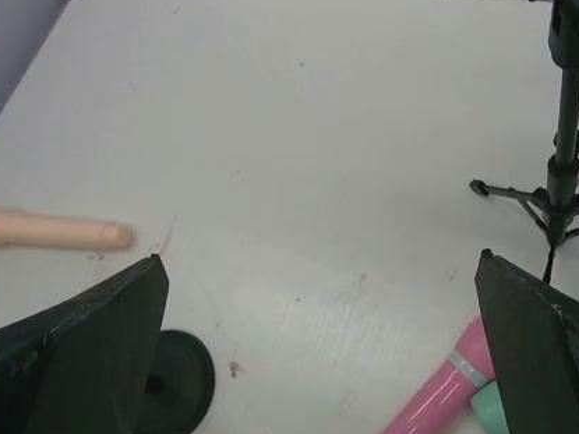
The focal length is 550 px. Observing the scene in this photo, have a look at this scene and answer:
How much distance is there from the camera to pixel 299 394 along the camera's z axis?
0.513m

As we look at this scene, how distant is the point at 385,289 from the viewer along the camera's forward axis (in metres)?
0.515

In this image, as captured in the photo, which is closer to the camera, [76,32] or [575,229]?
[575,229]

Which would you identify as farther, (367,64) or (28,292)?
(28,292)

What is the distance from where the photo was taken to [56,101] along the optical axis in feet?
2.653

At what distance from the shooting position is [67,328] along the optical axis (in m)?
0.101

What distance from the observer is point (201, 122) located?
2.244 ft

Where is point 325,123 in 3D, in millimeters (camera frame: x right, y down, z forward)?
(41, -105, 611)

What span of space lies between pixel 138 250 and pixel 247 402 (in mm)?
225

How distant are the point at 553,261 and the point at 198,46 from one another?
1.705 ft

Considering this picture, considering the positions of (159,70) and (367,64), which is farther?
(159,70)

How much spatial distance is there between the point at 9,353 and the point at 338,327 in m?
0.449

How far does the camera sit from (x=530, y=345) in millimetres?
103

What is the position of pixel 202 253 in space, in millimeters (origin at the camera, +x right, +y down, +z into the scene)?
(-93, 39, 612)

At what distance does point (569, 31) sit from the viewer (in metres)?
0.208

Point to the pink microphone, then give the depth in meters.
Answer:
(415, 422), 0.434 meters

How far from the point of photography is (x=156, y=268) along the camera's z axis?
0.148m

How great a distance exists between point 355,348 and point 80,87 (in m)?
0.554
